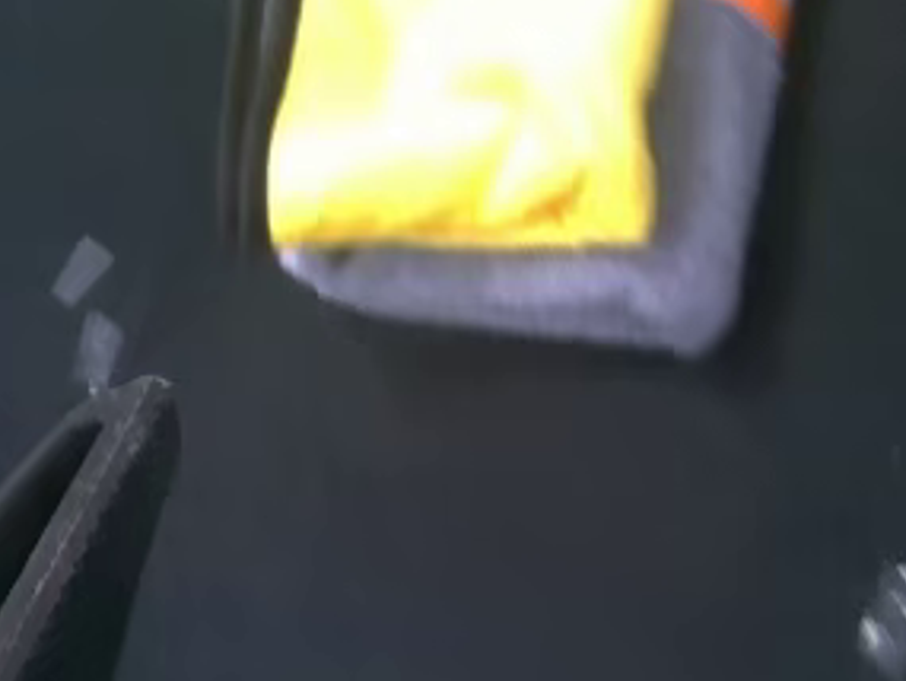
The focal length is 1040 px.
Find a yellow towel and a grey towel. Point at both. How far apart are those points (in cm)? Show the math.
Yellow towel: pixel (459, 128), depth ≈ 30.7 cm
Grey towel: pixel (650, 297), depth ≈ 32.9 cm
Gap across the image ≈ 7.6 cm
Depth gap = 32.9 − 30.7 = 2.2 cm
Straight-line distance = √(gap across the image² + depth gap²) = √(7.6² + 2.2²) = 7.9 cm
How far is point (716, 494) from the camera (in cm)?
34.0
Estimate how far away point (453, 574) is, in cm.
36.3
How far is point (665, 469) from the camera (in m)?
0.347
